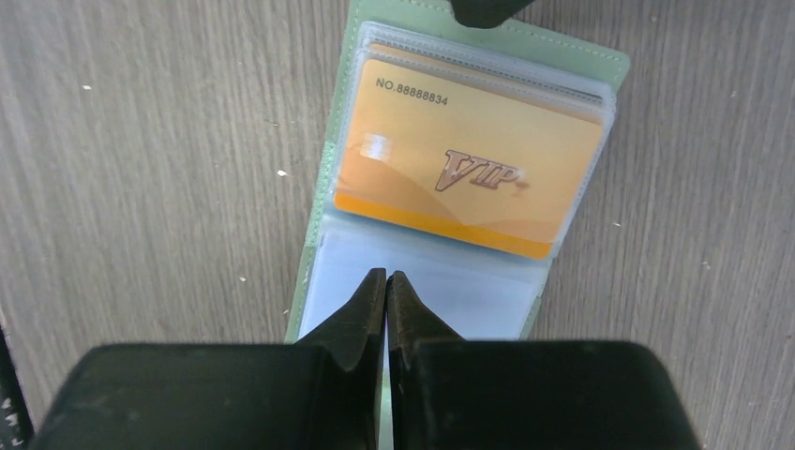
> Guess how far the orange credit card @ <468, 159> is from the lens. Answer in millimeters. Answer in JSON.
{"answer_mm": 143}
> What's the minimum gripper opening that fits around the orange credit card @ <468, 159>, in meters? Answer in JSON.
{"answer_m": 0.053}
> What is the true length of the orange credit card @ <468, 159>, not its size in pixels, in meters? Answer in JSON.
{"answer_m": 0.086}
